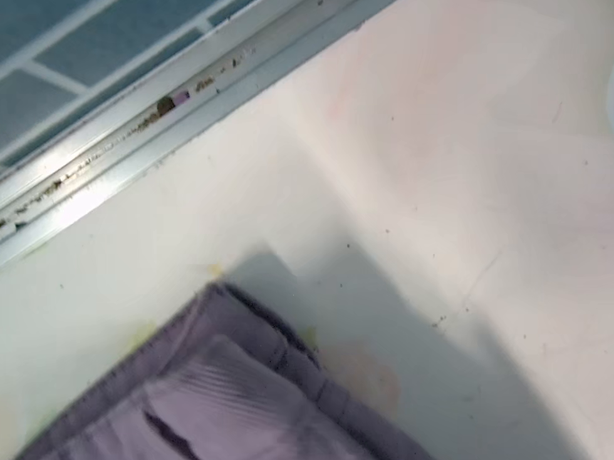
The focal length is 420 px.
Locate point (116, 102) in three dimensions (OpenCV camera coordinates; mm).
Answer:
(-95, -62, 241)

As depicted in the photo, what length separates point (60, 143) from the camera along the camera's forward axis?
24.7 centimetres

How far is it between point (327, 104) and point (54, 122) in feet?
0.484

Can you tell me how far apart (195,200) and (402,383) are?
10.7 cm

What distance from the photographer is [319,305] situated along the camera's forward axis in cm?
16.9

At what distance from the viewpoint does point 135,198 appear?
0.611 ft

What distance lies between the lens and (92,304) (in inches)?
7.46

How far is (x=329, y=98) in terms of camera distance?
0.169 meters

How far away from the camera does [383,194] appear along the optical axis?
0.536 ft

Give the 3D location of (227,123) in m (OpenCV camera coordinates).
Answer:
(-0.030, -0.040, 0.178)

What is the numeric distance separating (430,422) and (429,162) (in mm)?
95

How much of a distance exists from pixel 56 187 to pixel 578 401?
10.44 inches

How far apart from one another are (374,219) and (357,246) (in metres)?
0.012

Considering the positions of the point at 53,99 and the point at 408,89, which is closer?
the point at 408,89

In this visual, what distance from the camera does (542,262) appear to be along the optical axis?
0.149m

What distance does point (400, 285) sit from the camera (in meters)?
0.162

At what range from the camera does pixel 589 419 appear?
145 mm

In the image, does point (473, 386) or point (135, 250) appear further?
point (135, 250)

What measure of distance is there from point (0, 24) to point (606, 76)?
0.223m

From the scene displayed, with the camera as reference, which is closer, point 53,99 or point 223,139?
point 223,139

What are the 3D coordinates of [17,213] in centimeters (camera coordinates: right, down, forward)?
(-14.5, -0.9, 25.1)

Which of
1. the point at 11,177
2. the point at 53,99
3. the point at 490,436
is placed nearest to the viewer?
the point at 490,436

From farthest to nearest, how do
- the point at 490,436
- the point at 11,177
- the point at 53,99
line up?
the point at 11,177
the point at 53,99
the point at 490,436
